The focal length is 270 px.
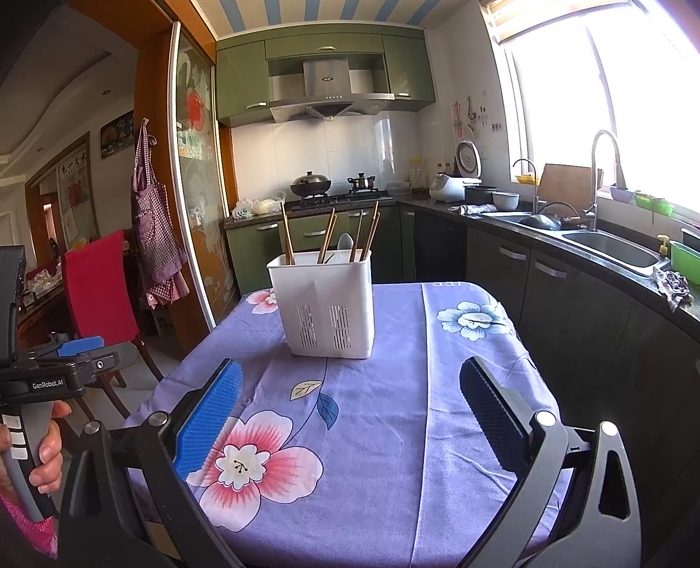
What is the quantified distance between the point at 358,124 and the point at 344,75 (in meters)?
0.525

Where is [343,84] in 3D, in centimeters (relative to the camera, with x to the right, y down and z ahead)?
(-3.6, -160.2, 168.1)

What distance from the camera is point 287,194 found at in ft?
7.262

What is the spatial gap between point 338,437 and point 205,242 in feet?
4.934

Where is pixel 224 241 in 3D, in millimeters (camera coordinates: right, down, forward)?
(-890, -339, 1784)

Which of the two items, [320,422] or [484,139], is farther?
[484,139]

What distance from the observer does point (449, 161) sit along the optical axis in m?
1.888

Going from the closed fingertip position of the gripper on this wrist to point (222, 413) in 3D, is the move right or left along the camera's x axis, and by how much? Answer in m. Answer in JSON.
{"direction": "left", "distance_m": 0.051}

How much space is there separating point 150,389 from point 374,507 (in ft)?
5.755

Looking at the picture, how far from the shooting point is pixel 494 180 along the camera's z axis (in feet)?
4.894

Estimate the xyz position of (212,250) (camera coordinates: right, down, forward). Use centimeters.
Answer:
(-85.4, -24.3, 154.8)

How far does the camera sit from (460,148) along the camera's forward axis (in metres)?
1.519

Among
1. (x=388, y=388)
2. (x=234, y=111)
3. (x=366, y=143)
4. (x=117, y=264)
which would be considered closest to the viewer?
(x=388, y=388)

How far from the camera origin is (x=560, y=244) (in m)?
0.594

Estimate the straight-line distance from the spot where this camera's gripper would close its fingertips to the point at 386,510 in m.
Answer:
0.179

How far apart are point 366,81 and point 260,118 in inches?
40.33

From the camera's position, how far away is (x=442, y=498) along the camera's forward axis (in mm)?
184

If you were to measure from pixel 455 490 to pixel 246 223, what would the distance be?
1.867 meters

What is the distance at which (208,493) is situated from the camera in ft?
0.643

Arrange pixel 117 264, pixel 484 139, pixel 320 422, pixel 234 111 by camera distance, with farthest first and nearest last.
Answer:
pixel 234 111 → pixel 484 139 → pixel 117 264 → pixel 320 422

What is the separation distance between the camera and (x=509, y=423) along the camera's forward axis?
0.067 metres

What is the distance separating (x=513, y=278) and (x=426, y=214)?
75.1 cm

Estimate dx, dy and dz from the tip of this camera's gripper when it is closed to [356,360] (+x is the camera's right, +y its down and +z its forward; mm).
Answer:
(13, 74, 275)

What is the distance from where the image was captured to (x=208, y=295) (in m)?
1.390

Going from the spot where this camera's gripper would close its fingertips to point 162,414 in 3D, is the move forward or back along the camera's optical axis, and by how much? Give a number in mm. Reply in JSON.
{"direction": "back", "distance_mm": 63}

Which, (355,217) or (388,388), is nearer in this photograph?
(388,388)

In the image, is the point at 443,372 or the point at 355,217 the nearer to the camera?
the point at 443,372
